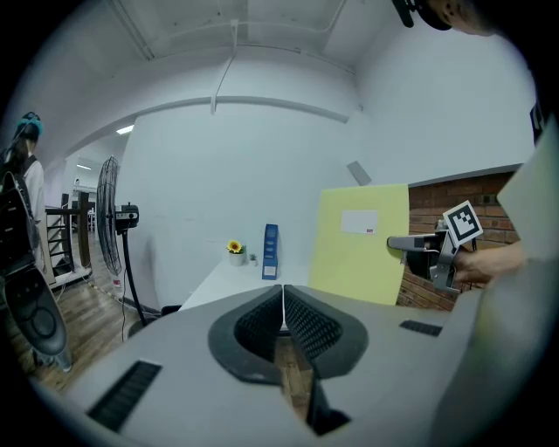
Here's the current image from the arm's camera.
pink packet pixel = Pink packet not found
